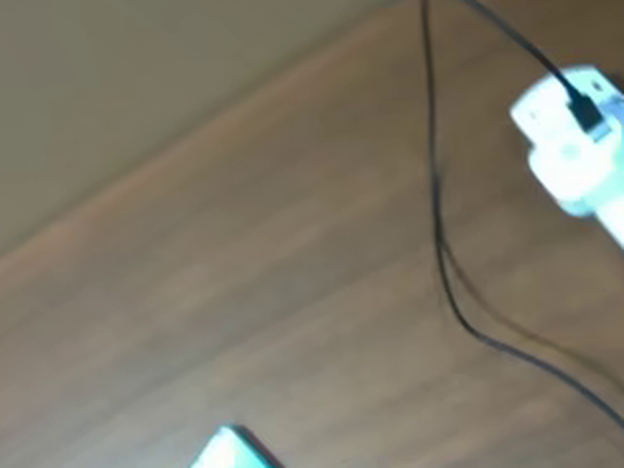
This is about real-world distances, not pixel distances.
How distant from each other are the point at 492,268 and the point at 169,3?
13.21 inches

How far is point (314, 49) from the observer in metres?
0.736

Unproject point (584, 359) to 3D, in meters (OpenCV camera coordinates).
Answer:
(0.169, 0.078, 0.500)

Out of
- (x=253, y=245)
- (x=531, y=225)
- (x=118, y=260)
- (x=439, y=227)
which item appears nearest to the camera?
(x=531, y=225)

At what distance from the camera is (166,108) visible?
757 millimetres

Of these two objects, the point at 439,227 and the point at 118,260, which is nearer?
the point at 439,227

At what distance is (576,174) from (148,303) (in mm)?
386

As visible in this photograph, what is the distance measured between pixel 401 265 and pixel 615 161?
17.7 centimetres

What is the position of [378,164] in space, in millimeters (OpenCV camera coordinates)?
(53, -55, 646)

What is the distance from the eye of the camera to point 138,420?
0.670 m

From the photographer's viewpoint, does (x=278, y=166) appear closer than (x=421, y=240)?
No

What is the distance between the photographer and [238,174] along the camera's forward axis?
0.724 m

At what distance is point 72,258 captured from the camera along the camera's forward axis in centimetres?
79.4

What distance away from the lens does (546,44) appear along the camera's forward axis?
609mm

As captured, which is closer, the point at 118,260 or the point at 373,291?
the point at 373,291

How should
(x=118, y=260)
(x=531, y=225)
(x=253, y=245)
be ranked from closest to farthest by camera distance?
(x=531, y=225), (x=253, y=245), (x=118, y=260)

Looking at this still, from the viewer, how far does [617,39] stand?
577 mm

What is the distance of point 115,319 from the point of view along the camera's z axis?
730mm

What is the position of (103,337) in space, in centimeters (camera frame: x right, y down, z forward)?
(-17.9, 8.9, 73.0)

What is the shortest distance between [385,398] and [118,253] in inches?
12.42

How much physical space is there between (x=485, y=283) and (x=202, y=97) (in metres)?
0.336

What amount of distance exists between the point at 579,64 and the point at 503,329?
20.4 centimetres

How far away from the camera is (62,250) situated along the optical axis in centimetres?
80.6
